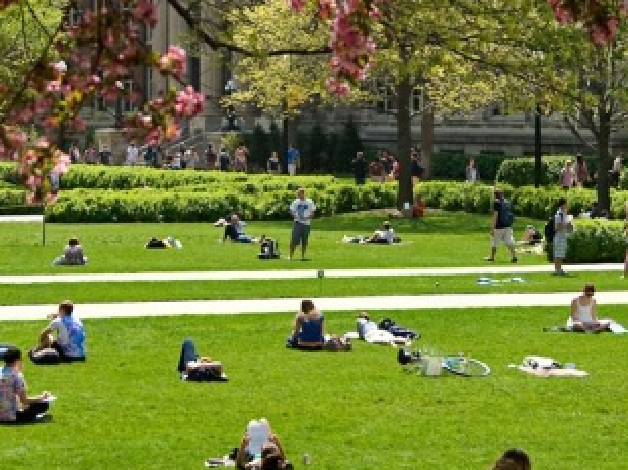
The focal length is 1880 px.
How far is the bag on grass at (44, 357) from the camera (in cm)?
2312.5
